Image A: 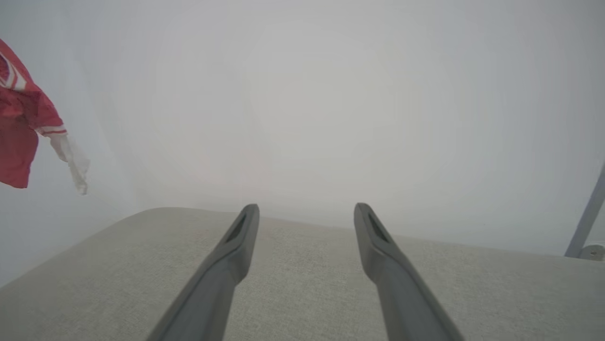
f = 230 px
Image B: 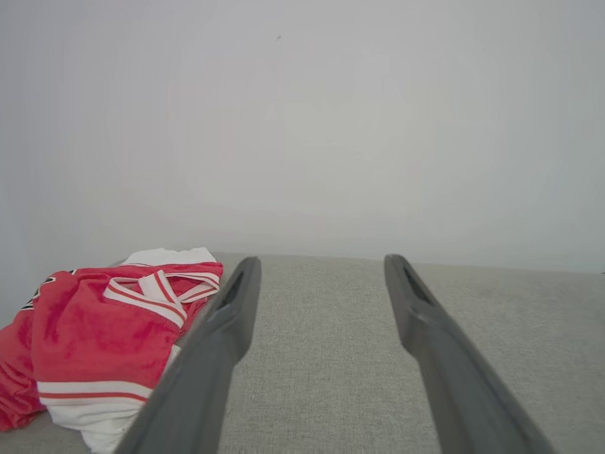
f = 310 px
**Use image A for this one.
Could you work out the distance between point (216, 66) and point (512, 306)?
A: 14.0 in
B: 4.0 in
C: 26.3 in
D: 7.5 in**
C

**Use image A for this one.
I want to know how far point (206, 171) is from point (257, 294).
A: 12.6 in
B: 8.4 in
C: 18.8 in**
C

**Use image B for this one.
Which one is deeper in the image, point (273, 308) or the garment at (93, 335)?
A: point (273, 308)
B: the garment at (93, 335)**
A

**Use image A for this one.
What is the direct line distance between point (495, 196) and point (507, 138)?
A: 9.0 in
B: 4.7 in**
B

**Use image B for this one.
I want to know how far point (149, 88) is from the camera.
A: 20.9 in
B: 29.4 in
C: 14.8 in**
A

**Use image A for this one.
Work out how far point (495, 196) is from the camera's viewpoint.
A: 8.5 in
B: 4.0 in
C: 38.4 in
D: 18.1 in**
D

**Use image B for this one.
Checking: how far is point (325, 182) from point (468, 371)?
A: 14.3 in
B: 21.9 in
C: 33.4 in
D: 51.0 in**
B

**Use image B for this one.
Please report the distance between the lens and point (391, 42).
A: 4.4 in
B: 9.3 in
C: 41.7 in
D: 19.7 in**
D

